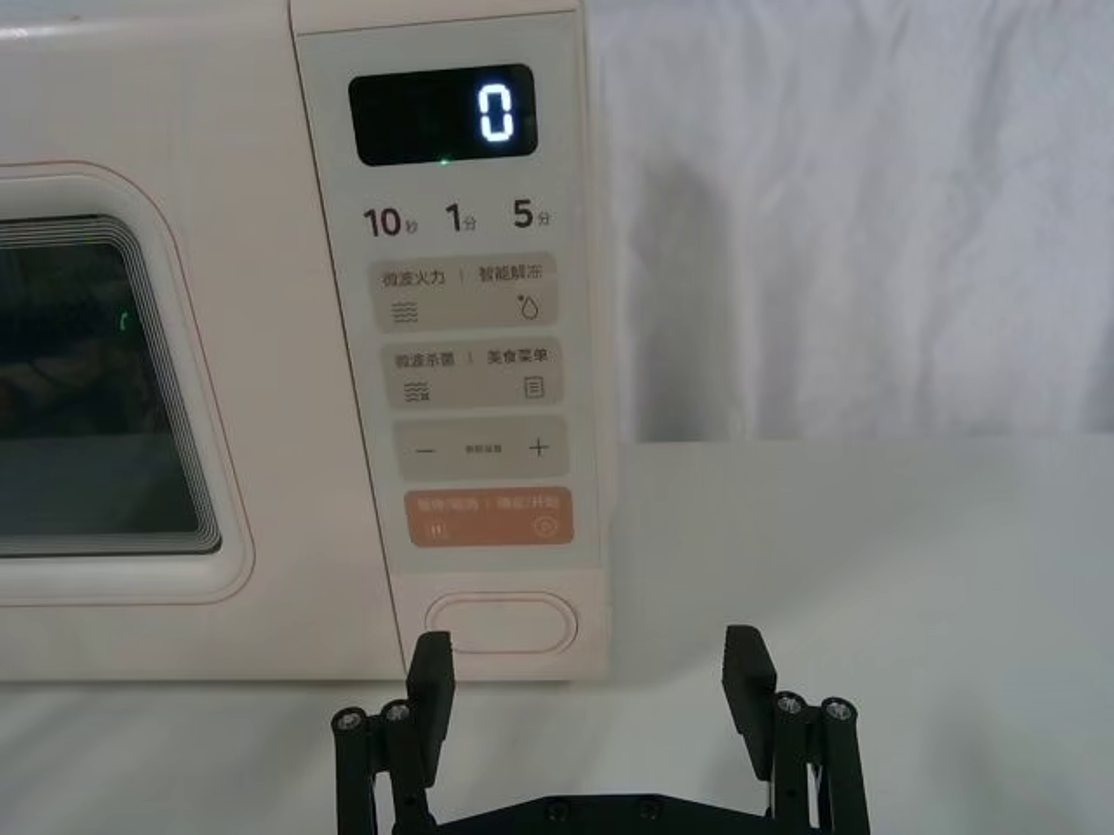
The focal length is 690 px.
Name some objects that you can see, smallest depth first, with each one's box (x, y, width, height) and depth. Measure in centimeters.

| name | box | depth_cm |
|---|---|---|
| white microwave oven | [0, 0, 614, 680] | 22.5 |
| white curtain | [590, 0, 524, 440] | 51.4 |

